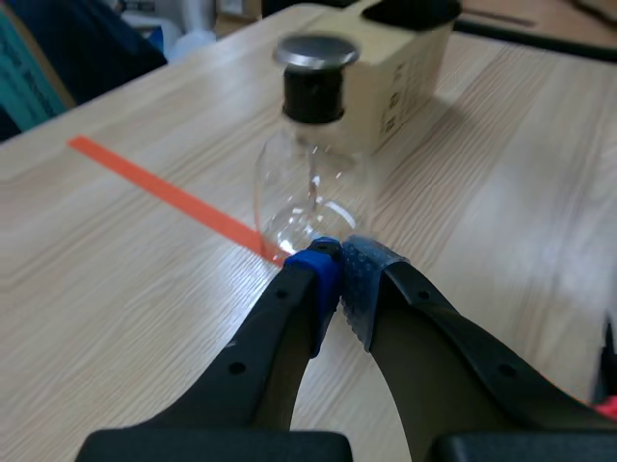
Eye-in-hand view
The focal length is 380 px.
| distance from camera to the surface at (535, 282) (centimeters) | 28.7 |
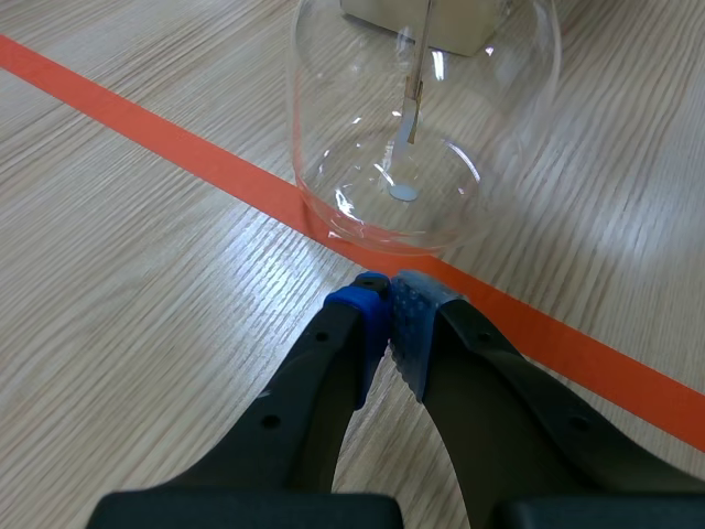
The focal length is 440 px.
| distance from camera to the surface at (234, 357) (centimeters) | 15.4 |
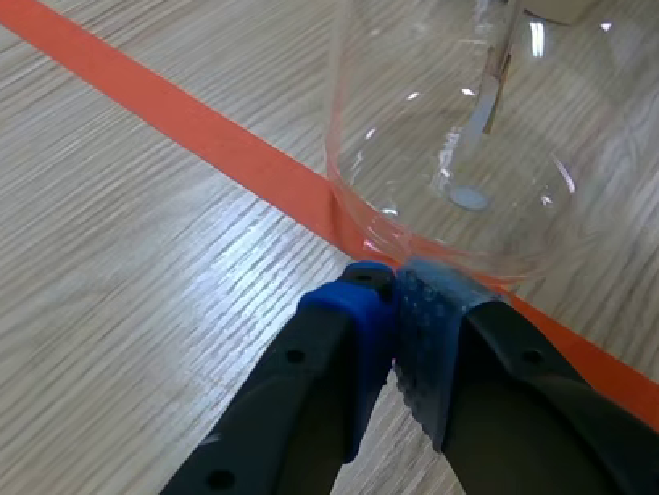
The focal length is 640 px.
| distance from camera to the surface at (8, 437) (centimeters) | 15.9 |
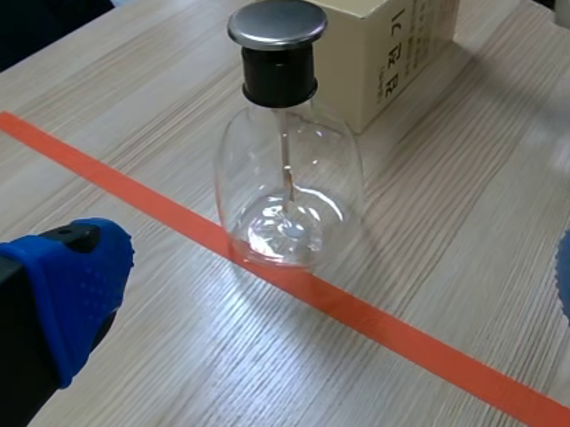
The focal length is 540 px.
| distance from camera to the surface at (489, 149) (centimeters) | 41.3 |
